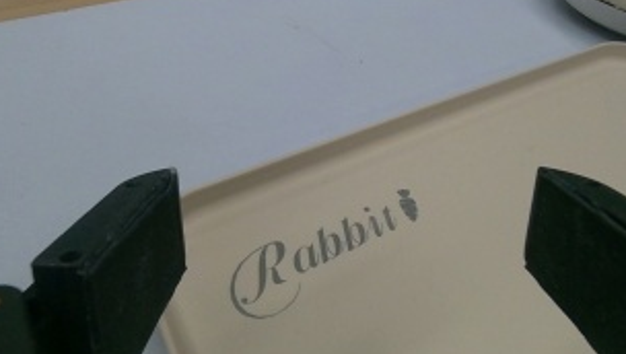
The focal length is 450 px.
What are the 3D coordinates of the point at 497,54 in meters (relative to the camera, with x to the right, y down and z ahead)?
(0.138, -0.092, 0.333)

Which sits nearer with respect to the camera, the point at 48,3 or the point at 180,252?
the point at 180,252

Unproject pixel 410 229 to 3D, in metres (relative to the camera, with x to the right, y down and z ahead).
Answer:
(0.047, 0.025, 0.216)

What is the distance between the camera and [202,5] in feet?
1.183

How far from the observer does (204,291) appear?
7.38 inches

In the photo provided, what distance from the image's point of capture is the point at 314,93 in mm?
286

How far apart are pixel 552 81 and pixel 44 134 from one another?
0.326m

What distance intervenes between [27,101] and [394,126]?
0.721 feet

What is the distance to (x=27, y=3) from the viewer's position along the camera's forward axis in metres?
0.383

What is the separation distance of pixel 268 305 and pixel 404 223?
7.7cm

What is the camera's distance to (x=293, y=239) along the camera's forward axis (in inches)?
8.16

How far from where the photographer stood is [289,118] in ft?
0.882

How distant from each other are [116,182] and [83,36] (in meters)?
0.156

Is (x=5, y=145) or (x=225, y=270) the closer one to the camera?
(x=225, y=270)

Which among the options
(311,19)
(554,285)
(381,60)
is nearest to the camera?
(554,285)

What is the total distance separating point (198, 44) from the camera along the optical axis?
0.320 metres

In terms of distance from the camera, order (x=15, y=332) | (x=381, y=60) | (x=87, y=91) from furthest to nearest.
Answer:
(x=381, y=60) → (x=87, y=91) → (x=15, y=332)

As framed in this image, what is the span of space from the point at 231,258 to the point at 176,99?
12.4 cm

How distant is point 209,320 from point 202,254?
0.103 ft

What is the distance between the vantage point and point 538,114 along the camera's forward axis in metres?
0.282

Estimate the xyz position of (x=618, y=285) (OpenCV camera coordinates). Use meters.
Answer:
(0.051, 0.018, 0.075)

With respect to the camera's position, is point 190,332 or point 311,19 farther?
point 311,19

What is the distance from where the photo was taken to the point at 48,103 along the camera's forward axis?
266 mm
